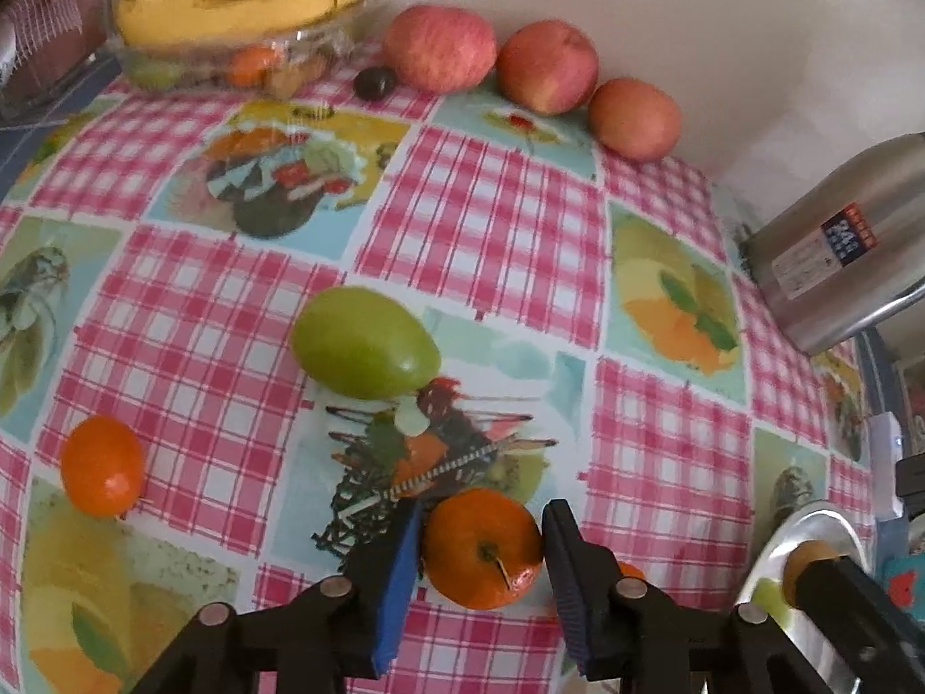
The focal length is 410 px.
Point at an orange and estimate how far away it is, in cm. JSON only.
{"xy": [483, 542], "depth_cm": 11.1}
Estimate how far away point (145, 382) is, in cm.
12.8
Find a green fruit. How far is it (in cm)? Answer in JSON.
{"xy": [356, 341], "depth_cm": 12.8}
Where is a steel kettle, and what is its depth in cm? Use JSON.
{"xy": [808, 253], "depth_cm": 22.3}
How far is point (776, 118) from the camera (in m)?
0.234
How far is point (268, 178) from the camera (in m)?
0.168
